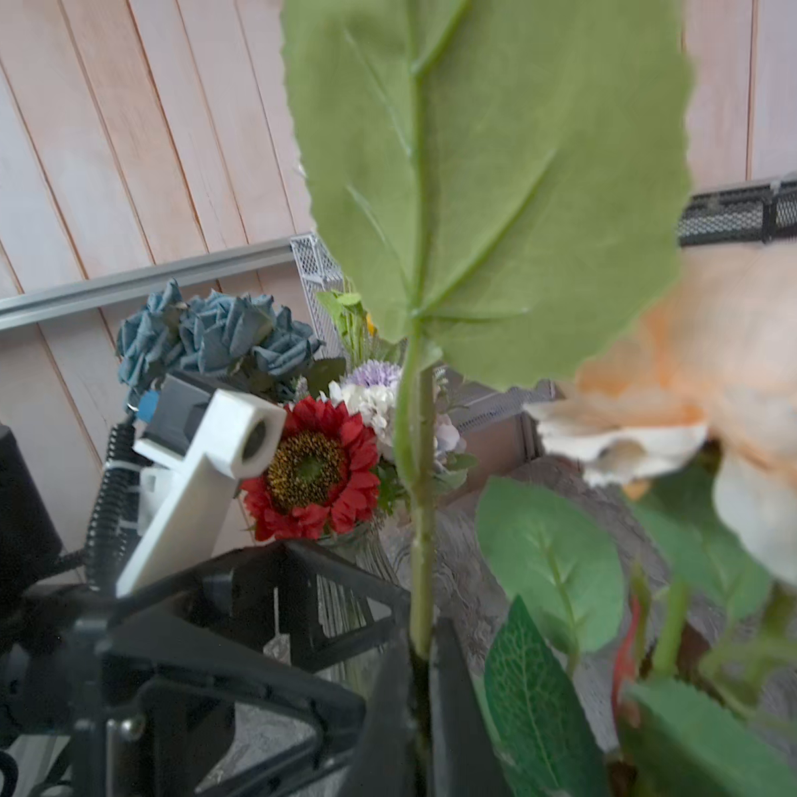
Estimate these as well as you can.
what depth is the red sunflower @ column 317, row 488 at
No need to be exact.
12 inches
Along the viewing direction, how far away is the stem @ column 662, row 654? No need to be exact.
4 inches
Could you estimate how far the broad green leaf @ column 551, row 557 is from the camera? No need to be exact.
5 inches
